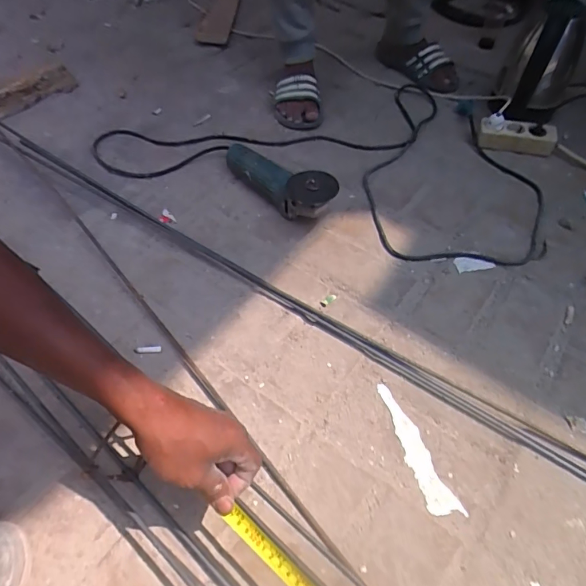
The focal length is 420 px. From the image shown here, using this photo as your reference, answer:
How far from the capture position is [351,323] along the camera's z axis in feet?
2.07

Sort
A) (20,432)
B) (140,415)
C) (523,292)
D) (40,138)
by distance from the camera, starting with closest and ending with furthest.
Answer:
(140,415), (20,432), (523,292), (40,138)

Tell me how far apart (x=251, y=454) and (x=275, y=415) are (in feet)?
0.57

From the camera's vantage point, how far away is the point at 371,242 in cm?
71.3

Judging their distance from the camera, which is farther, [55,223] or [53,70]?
[53,70]

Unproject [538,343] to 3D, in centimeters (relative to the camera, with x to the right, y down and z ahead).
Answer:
(35.1, 7.2, 60.0)

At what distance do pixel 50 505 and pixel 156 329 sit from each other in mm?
246

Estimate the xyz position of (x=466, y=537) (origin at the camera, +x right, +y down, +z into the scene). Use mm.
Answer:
(193, 271, 467)

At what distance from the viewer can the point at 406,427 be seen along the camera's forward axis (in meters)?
0.54

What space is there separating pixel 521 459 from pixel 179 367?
460mm

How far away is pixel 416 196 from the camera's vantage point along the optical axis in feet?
2.56

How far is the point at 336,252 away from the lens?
70.8cm

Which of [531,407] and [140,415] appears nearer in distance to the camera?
[140,415]

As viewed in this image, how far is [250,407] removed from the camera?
1.814 feet

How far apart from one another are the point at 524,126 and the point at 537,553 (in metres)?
0.73

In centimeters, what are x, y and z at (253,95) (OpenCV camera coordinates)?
(-9.3, -45.9, 97.9)

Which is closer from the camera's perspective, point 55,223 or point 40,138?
point 55,223

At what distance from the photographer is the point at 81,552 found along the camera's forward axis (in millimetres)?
452

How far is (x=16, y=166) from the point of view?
0.81m

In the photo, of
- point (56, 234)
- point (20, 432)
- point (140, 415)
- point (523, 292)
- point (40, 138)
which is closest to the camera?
point (140, 415)

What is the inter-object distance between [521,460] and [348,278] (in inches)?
13.41

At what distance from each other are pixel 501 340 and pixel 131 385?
512 millimetres

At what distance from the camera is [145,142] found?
89.0 centimetres
